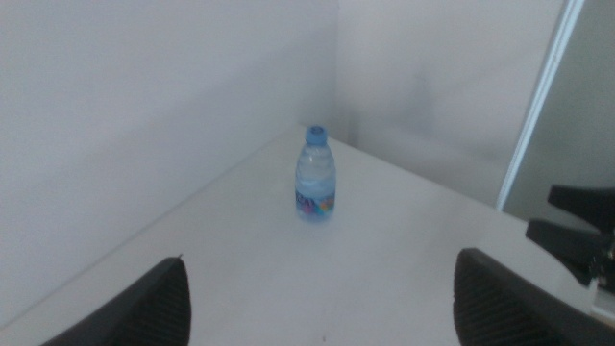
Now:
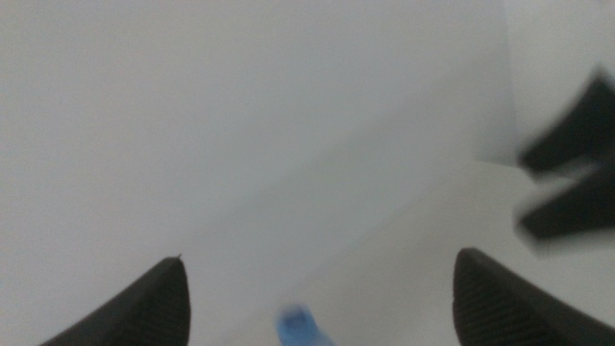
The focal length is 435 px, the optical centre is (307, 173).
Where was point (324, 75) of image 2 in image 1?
[165, 54]
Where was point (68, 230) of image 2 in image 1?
out of view
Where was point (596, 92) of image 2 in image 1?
moved
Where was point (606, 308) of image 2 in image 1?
[371, 271]
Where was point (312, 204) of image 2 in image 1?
[145, 173]
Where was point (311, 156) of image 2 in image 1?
[147, 129]
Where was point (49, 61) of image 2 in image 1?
out of view
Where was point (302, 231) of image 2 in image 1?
[133, 198]
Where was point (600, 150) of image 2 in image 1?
moved
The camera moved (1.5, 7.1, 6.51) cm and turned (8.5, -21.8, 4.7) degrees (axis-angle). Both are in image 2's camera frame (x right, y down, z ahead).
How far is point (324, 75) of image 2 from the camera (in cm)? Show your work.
Match in image 1: (165, 54)
Lens distortion: small
Without the rotation = (165, 54) rotated by (-8.5, 21.8, -4.7) degrees = (331, 130)
Shift in y = 130 - 75 = 55 px
Pixels from centre = 130 - 173 = -43 px
Depth = (focal length × move down - pixels from centre × move ahead) / shift = (435 × 7.1 - (-43) × 6.51) / 55 = (3088.5 - (-279.93)) / 55 = 3368.43 / 55 = 61.2 cm
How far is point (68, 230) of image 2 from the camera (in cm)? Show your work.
Match in image 1: out of view, so can't triangulate
Depth ≈ 45.9 cm
